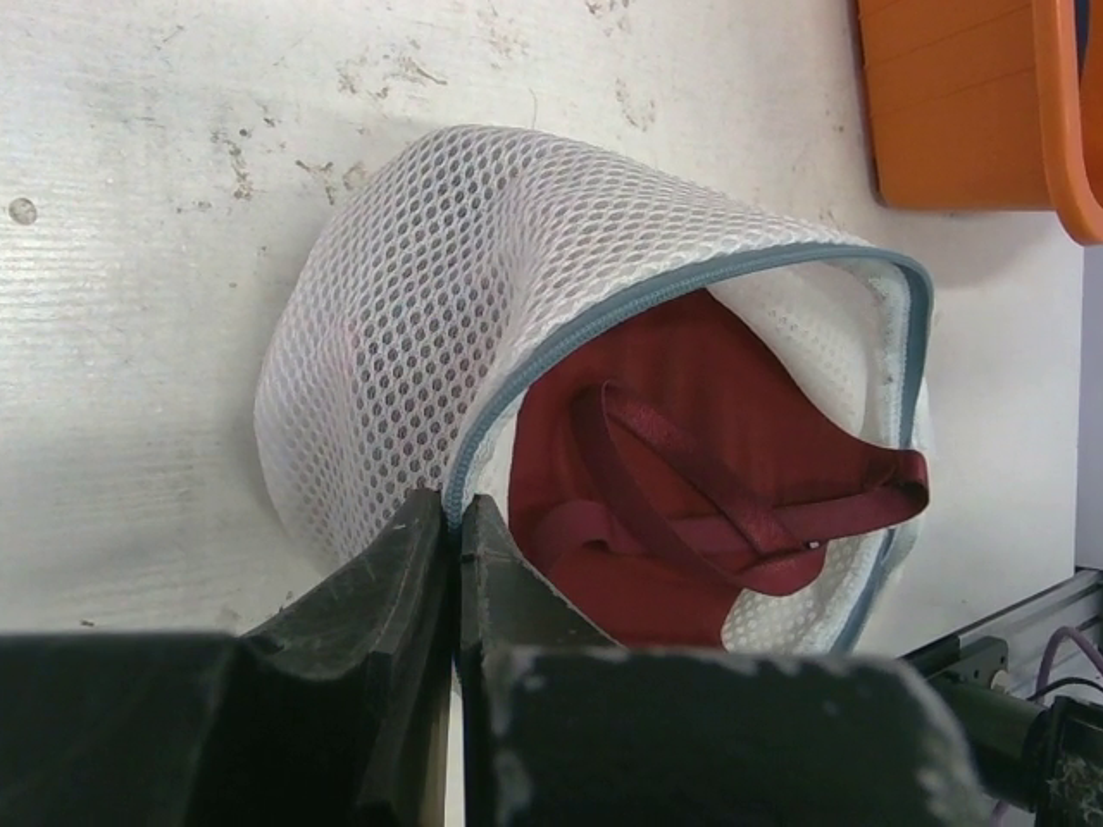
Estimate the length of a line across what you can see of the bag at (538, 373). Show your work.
True span ≈ 19.0 cm
Edge pixels: (289, 301), (926, 487)
Span in the image = sqrt((926 - 289)^2 + (487 - 301)^2) = 664 px
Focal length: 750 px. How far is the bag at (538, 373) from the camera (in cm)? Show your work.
Distance from the camera = focal length * true span / span in the image = 750 * 19.0 / 664 = 21.5 cm
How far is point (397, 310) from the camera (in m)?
0.171
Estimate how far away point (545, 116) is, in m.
0.295
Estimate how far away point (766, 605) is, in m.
0.224
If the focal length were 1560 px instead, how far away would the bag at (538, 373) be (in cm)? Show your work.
Distance from the camera = focal length * true span / span in the image = 1560 * 19.0 / 664 = 44.6 cm
